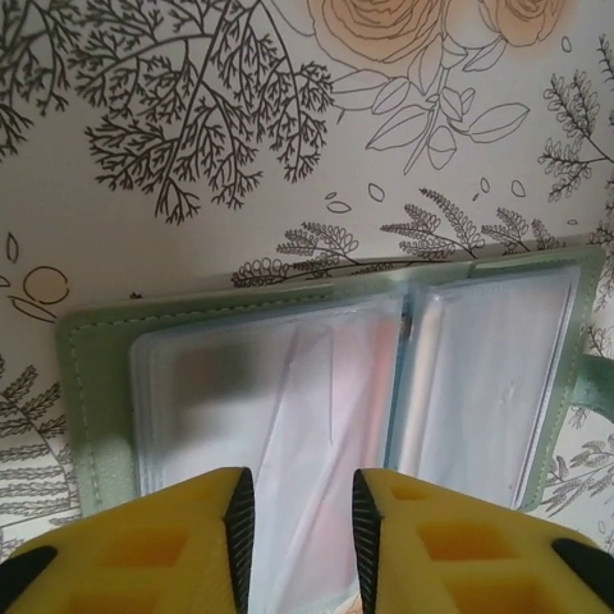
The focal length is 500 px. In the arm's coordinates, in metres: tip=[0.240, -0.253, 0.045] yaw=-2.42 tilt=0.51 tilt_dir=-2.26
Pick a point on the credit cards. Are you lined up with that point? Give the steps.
Credit cards: at (329, 384)
Spot straight below the gripper: (247, 420)
Gap right in the image ≈ 0.022 m
Gap up in the image ≈ 0.004 m
Image right, in the arm's axes = (cos(yaw), sin(yaw)) = (cos(-2.42), sin(-2.42)) = (-0.751, -0.661)
Image up, in the arm's axes = (-sin(yaw), cos(yaw)) = (0.661, -0.751)
Move = gap right × image right + gap up × image up = 0.022 × (-0.751, -0.661) + 0.004 × (0.661, -0.751) = (-0.014, -0.018) m
Target = tip + move = (0.240, -0.253) + (-0.014, -0.018) = (0.226, -0.271) m
Distance to move = √((-0.014)² + (-0.018)²) = 0.023 m
Lined up (within 0.02 m)? 0.023 ≥ 0.02, so no
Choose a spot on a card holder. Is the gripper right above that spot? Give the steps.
Card holder: at (94, 395)
Spot straight below the gripper: (247, 420)
Gap right in the image ≈ -0.031 m
Gap up in the image ≈ 0.014 m
Image right, in the arm's axes = (cos(yaw), sin(yaw)) = (cos(-2.42), sin(-2.42)) = (-0.751, -0.661)
Image up, in the arm's axes = (-sin(yaw), cos(yaw)) = (0.661, -0.751)
Move = gap right × image right + gap up × image up = -0.031 × (-0.751, -0.661) + 0.014 × (0.661, -0.751) = (0.033, 0.010) m
Target = tip + move = (0.240, -0.253) + (0.033, 0.010) = (0.273, -0.243) m
Distance to move = √(0.033² + 0.010²) = 0.034 m
Lined up (within 0.02 m)? 0.034 ≥ 0.02, so no
